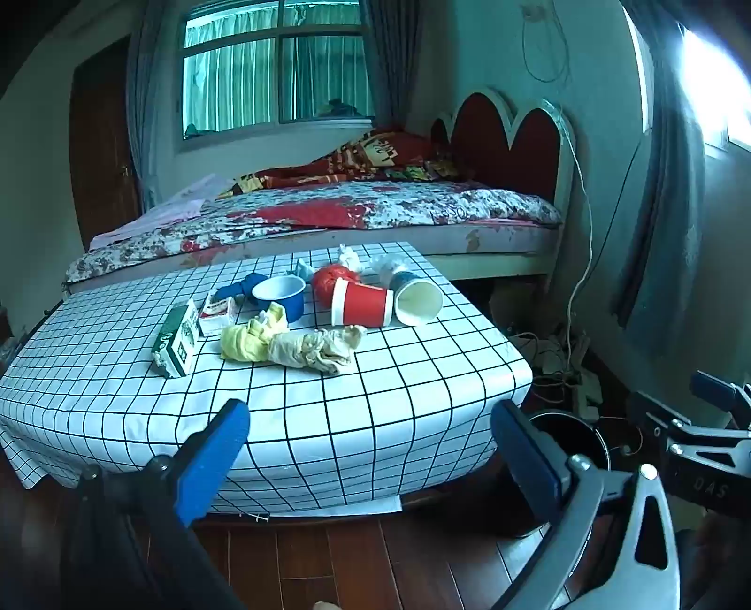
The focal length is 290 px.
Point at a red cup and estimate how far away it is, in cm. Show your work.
Pixel: (358, 303)
Endpoints: (332, 301), (392, 305)
Size in pixels = sqrt((392 - 332)^2 + (305 - 301)^2) = 60 px
Actual size ≈ 8.1 cm
Depth = focal length * actual size / size in pixels = 290 * 8.1 / 60 = 39.1 cm
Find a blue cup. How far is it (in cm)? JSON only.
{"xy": [267, 289], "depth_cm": 44.7}
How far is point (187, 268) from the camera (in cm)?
70.7
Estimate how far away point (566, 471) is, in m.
0.062
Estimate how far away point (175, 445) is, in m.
0.247
